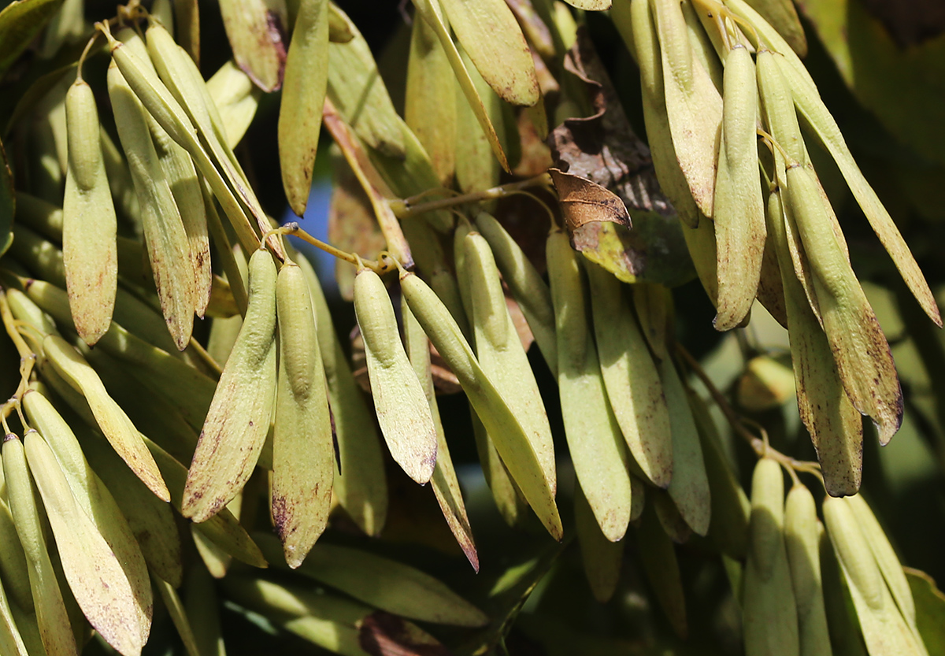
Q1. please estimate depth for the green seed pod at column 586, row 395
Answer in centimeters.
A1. 15.6 cm

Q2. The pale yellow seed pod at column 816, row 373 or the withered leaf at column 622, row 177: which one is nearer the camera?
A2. the pale yellow seed pod

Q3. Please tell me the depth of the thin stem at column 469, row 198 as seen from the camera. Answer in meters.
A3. 0.161 m

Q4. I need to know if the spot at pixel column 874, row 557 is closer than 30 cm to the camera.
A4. yes

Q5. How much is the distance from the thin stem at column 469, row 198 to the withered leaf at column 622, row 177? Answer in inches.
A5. 0.8 in

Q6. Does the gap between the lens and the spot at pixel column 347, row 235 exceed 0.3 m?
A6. no

